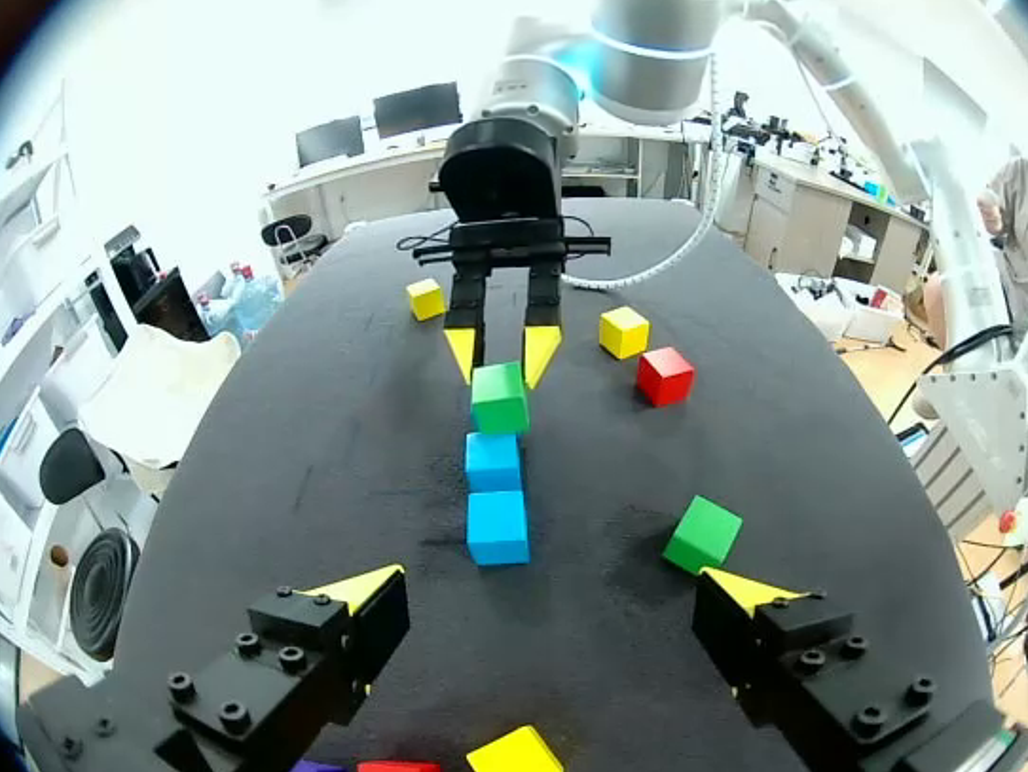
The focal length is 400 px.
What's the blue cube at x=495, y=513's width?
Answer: 3.1 centimetres
